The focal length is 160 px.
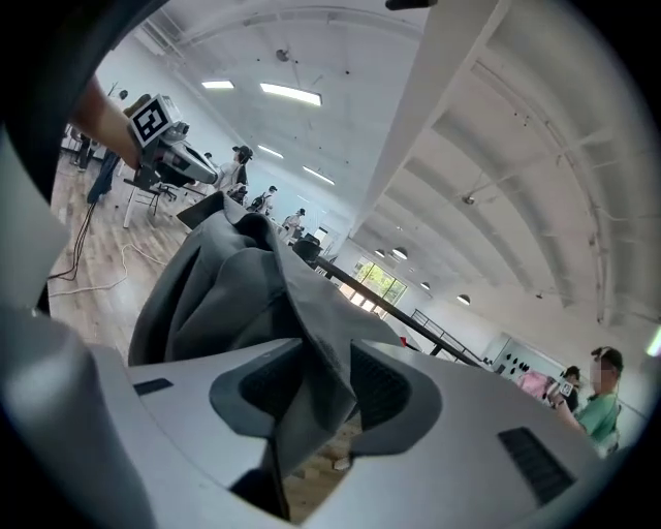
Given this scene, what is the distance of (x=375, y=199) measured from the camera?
92.60 inches

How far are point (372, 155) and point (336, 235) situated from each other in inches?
135.44

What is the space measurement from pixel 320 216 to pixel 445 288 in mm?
6411

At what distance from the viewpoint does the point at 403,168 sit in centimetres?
310.6

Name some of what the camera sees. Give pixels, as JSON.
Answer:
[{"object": "garment", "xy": [239, 289]}]

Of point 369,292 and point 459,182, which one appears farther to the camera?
point 459,182

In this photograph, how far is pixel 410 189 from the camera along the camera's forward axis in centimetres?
364.9

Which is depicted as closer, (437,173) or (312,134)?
(437,173)

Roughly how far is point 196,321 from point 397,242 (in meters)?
7.054

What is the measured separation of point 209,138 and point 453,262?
10204 mm

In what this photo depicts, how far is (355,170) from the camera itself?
445.1 cm

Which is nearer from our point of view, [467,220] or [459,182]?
[459,182]

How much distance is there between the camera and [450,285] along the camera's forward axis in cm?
591.5

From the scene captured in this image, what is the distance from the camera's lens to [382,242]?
6613 mm

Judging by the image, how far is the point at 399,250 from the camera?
467.0 centimetres

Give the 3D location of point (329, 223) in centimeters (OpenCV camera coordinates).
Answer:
(-5.4, -165.5, 636.9)

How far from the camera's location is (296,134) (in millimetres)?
4005

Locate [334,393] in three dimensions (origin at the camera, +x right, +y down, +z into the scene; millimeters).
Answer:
(2, 84, 83)
